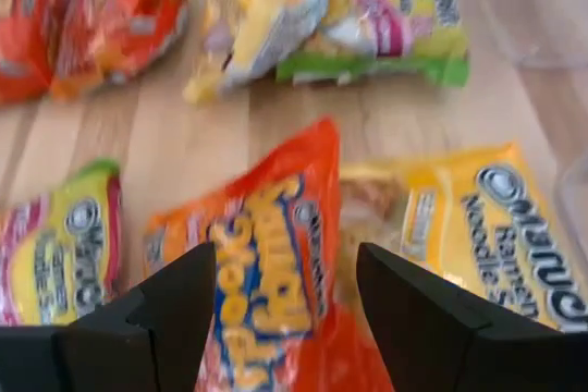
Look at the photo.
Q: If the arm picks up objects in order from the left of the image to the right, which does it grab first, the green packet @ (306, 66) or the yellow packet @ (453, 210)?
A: the green packet
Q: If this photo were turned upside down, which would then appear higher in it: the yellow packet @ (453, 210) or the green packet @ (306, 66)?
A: the yellow packet
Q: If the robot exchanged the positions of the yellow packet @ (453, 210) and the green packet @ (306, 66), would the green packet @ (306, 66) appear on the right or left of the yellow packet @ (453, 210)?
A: right
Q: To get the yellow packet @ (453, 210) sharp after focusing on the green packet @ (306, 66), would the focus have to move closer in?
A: yes
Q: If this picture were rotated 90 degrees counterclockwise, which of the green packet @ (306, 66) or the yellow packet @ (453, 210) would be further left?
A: the green packet
